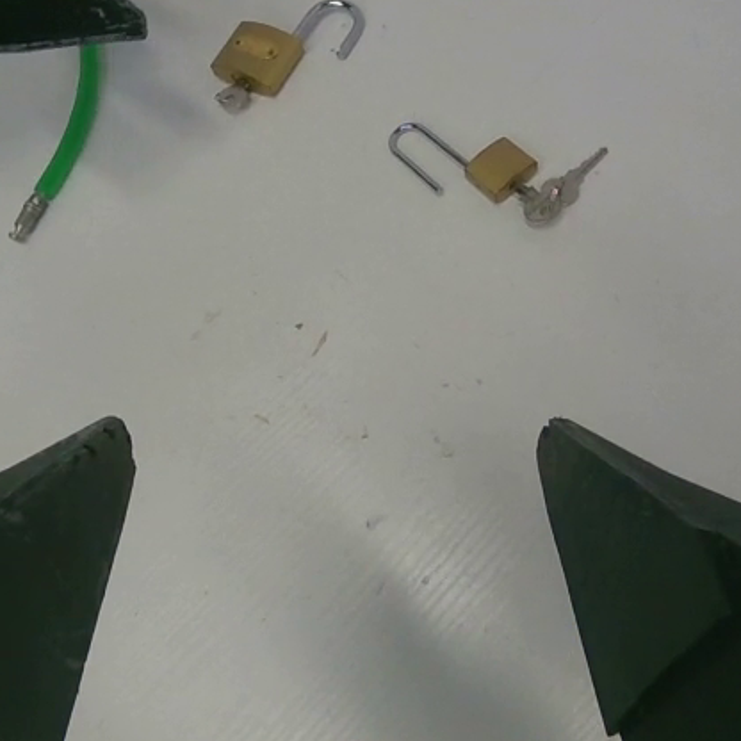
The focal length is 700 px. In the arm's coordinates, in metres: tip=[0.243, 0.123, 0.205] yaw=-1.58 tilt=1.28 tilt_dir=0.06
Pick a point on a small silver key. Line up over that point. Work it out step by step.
Small silver key: pixel (544, 203)
Where the gripper would land: (432, 541)
Offset right in the image ≈ 0.066 m
Offset up in the image ≈ 0.168 m
Image right, in the arm's axes = (cos(yaw), sin(yaw)) = (cos(-1.58), sin(-1.58)) = (-0.009, -1.000)
Image up, in the arm's axes = (-sin(yaw), cos(yaw)) = (1.000, -0.009)
Move = offset right · image right + offset up · image up = 0.066 · (-0.009, -1.000) + 0.168 · (1.000, -0.009) = (0.167, -0.068) m
Goal = tip + move = (0.243, 0.123) + (0.167, -0.068) = (0.410, 0.055) m
Length of the move = √(0.167² + (-0.068)²) = 0.180 m
Lined up to begin with (within 0.02 m)? 0.180 ≥ 0.02, so no
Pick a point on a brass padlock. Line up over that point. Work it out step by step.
Brass padlock: pixel (262, 54)
Where the gripper would land: (432, 541)
Offset right in the image ≈ -0.091 m
Offset up in the image ≈ 0.295 m
Image right, in the arm's axes = (cos(yaw), sin(yaw)) = (cos(-1.58), sin(-1.58)) = (-0.009, -1.000)
Image up, in the arm's axes = (-sin(yaw), cos(yaw)) = (1.000, -0.009)
Move = offset right · image right + offset up · image up = -0.091 · (-0.009, -1.000) + 0.295 · (1.000, -0.009) = (0.296, 0.088) m
Goal = tip + move = (0.243, 0.123) + (0.296, 0.088) = (0.539, 0.211) m
Length of the move = √(0.296² + 0.088²) = 0.309 m
Lined up to begin with (within 0.02 m)? 0.309 ≥ 0.02, so no
